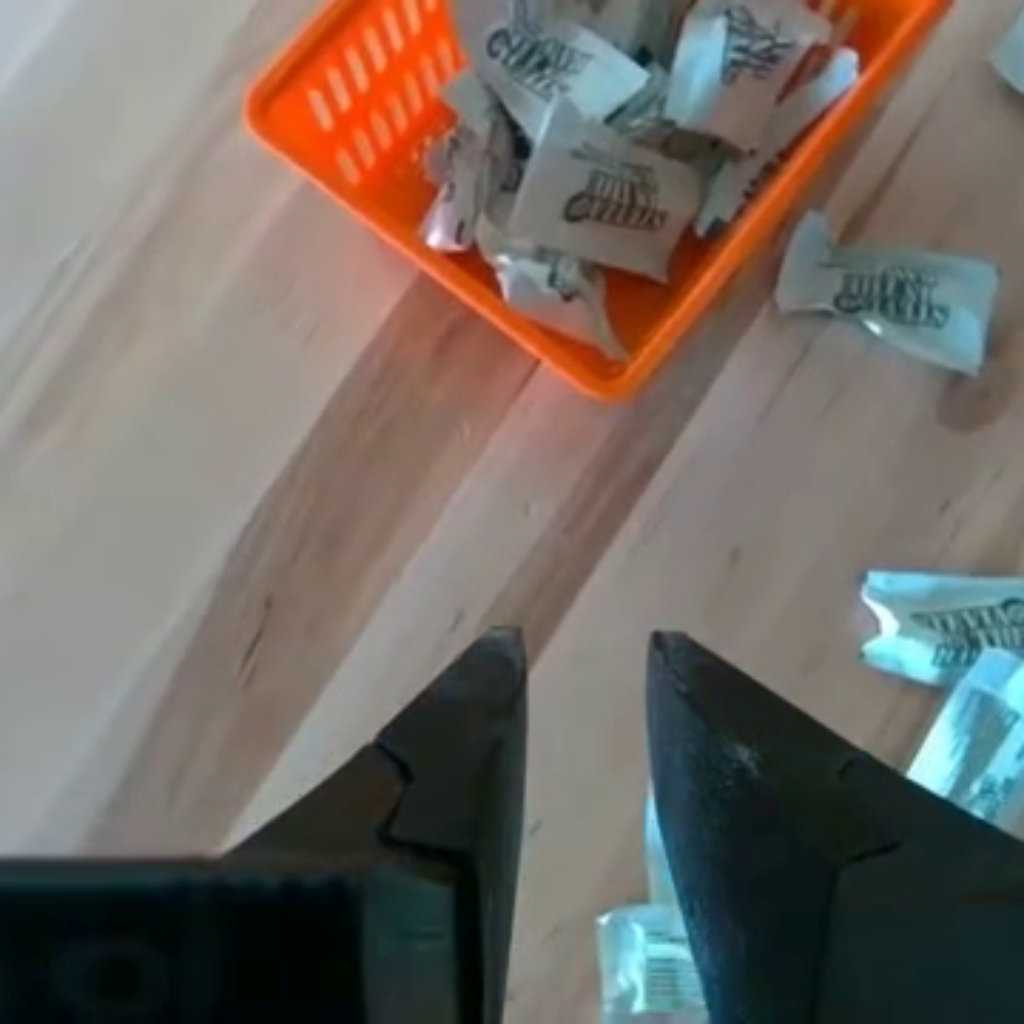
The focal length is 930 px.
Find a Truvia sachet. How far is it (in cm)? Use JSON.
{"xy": [914, 294], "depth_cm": 26.3}
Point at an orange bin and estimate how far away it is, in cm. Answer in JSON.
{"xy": [345, 109], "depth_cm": 23.6}
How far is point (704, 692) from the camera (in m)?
0.088
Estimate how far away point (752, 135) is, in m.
0.244
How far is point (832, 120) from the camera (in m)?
0.212
